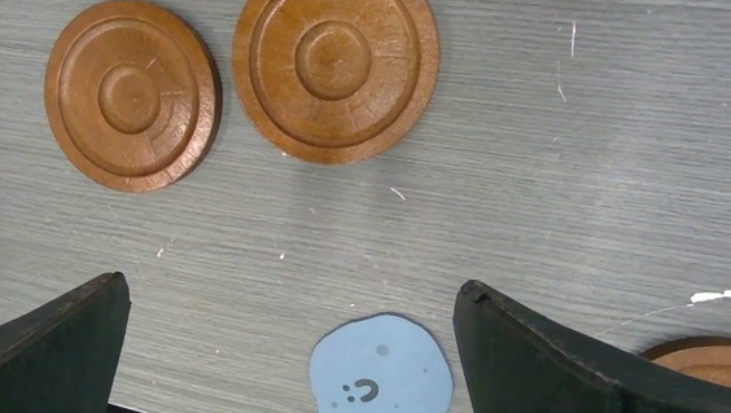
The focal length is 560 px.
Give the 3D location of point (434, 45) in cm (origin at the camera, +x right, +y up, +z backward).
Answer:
(3.3, 8.0, -28.5)

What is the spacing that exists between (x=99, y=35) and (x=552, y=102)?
251mm

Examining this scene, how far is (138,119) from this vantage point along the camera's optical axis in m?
0.32

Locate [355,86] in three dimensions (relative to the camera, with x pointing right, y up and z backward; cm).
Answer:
(-0.6, 6.3, -29.8)

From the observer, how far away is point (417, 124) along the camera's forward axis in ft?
1.00

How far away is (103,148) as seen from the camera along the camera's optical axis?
0.32 m

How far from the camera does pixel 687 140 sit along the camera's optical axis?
0.29 meters

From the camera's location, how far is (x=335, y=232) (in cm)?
32.0

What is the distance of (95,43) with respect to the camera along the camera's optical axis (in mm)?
309

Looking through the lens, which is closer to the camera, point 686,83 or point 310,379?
point 686,83

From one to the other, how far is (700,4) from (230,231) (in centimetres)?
26.2

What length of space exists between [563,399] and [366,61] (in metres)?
0.23

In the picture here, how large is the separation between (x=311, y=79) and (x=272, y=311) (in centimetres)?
13.8

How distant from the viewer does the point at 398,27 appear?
0.942 feet

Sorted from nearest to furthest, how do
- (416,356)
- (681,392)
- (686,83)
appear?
(681,392) < (686,83) < (416,356)

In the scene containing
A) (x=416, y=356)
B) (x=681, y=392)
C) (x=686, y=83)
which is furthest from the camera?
(x=416, y=356)

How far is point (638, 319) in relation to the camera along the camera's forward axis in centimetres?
30.8

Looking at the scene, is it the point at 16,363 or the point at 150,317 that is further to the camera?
the point at 150,317

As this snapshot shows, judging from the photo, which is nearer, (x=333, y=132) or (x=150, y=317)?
(x=333, y=132)

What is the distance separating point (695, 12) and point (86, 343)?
29.4cm

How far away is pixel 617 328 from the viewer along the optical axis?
0.31m

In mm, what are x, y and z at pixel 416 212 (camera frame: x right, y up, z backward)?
(27, -4, -312)

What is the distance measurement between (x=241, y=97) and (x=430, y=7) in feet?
0.36
